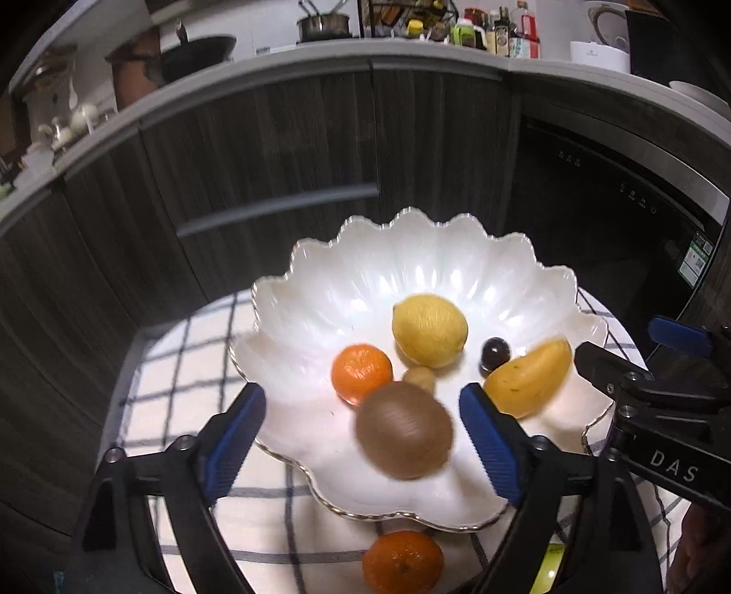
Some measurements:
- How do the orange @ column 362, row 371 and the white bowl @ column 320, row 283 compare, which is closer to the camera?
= orange
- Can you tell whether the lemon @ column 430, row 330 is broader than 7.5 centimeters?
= No
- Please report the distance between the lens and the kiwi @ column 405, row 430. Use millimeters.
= 148
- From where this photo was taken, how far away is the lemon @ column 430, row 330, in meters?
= 0.196
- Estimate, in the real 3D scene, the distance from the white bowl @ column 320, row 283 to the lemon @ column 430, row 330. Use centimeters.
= 11.8
